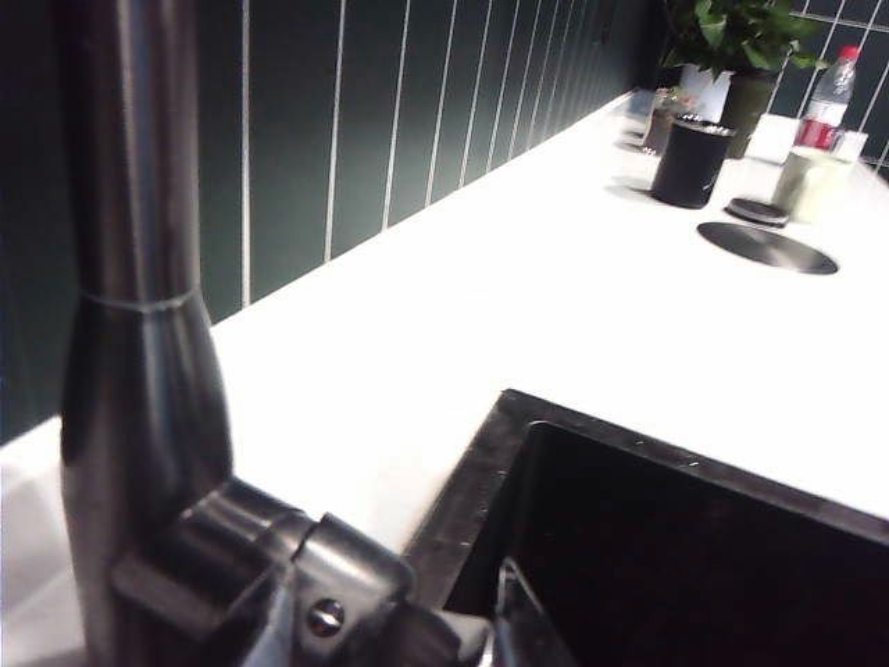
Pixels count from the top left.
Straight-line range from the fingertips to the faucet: 8.2 cm.
